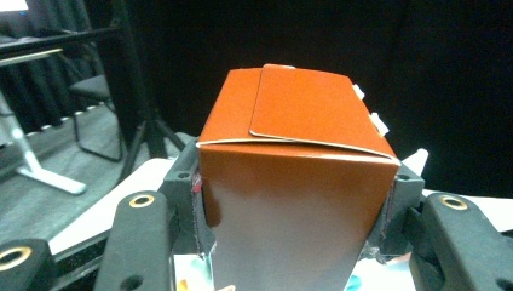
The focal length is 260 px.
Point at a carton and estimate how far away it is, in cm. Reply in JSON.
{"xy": [300, 163], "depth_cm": 7.2}
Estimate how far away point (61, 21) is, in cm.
198.3
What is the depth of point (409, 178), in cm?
7.7
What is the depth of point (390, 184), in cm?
7.5
